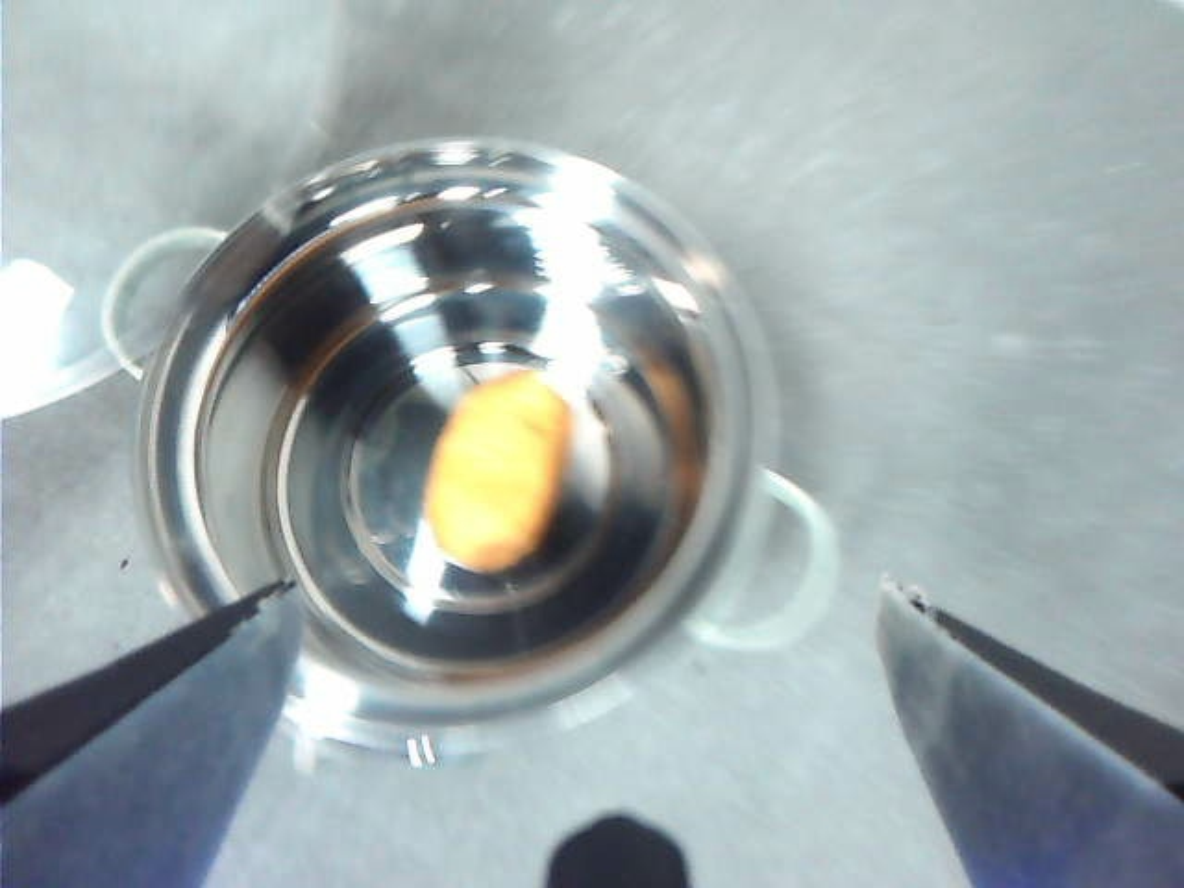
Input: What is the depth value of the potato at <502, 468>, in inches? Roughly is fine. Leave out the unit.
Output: 13
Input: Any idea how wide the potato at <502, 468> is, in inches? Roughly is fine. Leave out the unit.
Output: 2
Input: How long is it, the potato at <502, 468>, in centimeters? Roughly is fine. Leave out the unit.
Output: 9
